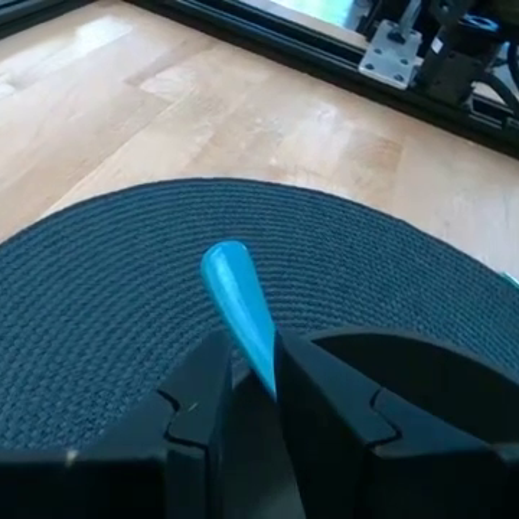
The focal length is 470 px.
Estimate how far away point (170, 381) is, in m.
0.08
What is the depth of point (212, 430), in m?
0.06
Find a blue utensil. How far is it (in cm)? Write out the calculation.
Position in the image: (228, 268)
Opposite edges: (219, 244), (271, 396)
Size in pixels = sqrt((271 - 219)^2 + (396 - 244)^2) = 161 px
Real size: about 4.4 cm
Distance from the camera = focal length * real size / size in pixels = 470 * 4.4 / 161 = 12.8 cm
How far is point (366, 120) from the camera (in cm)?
43.0
